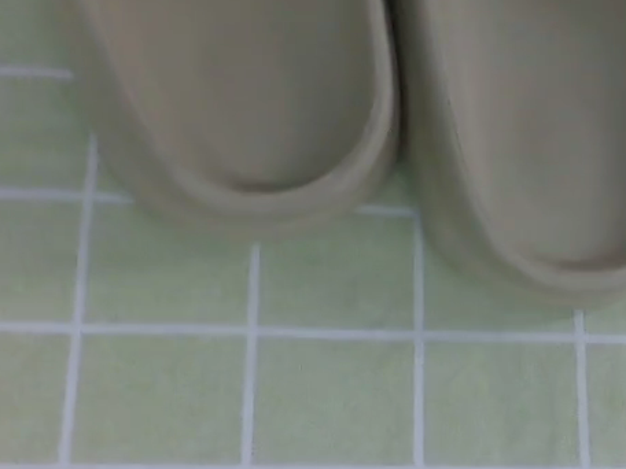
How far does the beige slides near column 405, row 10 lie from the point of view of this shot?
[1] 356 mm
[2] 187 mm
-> 1
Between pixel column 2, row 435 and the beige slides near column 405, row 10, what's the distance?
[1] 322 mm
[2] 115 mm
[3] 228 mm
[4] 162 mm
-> 4
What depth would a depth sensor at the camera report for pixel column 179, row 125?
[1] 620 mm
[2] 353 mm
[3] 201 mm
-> 2
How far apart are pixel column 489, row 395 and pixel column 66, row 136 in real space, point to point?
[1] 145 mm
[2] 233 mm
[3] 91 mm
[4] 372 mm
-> 1
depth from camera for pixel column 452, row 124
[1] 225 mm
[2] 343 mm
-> 2
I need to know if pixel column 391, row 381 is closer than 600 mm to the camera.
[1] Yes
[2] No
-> 1
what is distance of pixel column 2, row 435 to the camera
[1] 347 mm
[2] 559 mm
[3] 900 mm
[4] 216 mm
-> 1
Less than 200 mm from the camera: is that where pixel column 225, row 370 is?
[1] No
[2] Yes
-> 1
